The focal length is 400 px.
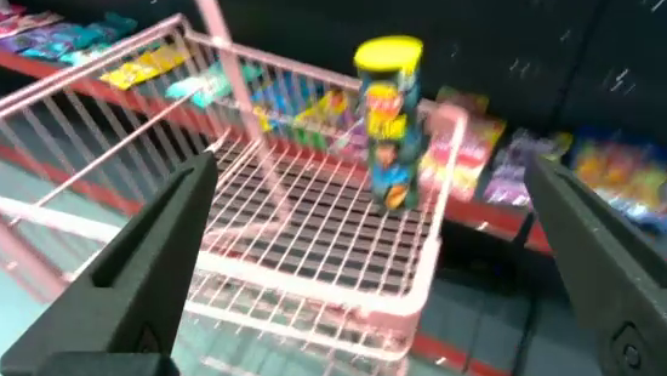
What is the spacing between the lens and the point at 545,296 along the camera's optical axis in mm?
972

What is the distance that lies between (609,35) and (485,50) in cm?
21.1

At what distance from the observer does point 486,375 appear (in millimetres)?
854

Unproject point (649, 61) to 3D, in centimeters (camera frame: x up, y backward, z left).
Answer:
(22.5, -67.8, -56.0)

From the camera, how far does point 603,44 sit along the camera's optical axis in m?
0.694

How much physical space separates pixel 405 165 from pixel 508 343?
0.659 meters

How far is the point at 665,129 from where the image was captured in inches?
28.82

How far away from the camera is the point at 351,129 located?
0.798 m

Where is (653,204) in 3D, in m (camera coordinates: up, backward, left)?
(-0.026, -0.621, -0.517)

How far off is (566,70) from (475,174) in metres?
0.286

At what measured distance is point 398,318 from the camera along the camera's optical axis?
11.63 inches

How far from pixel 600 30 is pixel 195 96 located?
82.1 cm

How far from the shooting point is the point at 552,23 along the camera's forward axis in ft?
2.329

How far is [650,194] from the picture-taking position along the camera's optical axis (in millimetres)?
639

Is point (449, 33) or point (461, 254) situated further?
point (461, 254)

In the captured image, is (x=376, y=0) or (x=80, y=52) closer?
(x=376, y=0)

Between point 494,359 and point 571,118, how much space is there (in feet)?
1.801

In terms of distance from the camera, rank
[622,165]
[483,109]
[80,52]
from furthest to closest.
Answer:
[80,52] → [483,109] → [622,165]

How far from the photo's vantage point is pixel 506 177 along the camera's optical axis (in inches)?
27.37

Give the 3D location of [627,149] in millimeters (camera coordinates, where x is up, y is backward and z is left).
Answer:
(72, -723, -553)

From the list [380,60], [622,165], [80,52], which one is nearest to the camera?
[380,60]

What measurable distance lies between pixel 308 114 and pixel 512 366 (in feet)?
2.331
